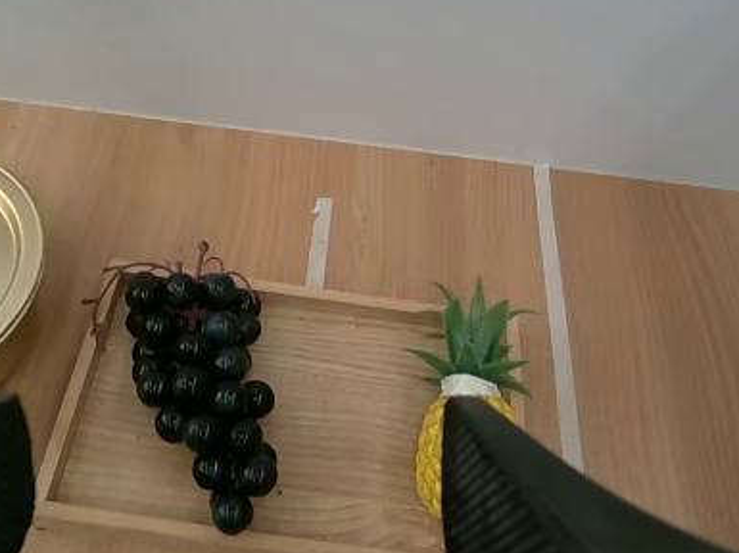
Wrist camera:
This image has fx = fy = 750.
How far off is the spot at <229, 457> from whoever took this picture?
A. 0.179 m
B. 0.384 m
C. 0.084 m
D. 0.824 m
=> B.
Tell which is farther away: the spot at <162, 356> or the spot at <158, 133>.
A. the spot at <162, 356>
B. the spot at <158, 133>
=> B.
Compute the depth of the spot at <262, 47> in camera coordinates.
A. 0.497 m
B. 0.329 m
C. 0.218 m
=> A.
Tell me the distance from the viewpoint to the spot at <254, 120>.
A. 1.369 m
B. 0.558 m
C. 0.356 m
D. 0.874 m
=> B.
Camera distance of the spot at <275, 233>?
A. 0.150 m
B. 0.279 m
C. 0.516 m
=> C.
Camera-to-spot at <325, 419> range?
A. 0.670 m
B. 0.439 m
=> B.
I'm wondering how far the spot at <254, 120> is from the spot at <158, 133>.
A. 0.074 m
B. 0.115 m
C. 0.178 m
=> A.
